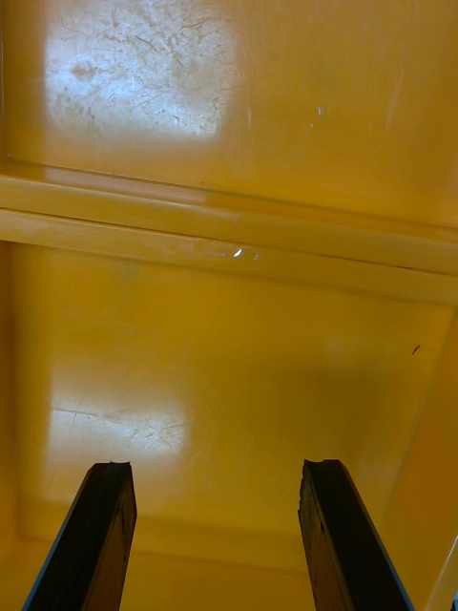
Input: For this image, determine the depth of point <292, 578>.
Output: 0.319 metres
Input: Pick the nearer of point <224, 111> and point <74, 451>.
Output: point <224, 111>
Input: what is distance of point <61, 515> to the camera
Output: 0.310 metres
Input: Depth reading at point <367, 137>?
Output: 0.221 metres
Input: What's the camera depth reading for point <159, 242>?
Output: 0.177 metres
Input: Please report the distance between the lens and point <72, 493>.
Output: 0.303 metres
